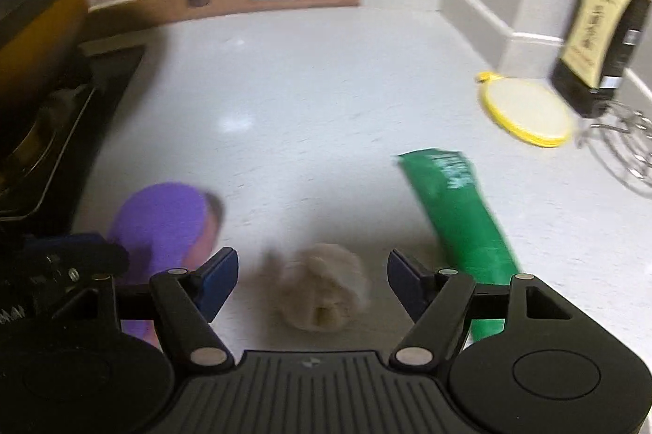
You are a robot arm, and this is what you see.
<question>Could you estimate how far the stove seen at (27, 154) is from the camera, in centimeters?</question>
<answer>I'd estimate 28.0 cm.</answer>
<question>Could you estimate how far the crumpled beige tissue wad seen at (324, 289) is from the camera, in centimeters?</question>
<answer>I'd estimate 18.0 cm.</answer>
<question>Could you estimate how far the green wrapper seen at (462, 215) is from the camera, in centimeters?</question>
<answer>I'd estimate 21.2 cm.</answer>
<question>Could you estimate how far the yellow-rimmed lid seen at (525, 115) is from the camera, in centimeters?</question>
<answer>I'd estimate 31.0 cm.</answer>
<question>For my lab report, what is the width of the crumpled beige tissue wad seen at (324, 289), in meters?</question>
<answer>About 0.053 m.</answer>
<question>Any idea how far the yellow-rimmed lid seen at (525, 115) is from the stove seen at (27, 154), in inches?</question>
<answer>I'd say 20.7 in.</answer>
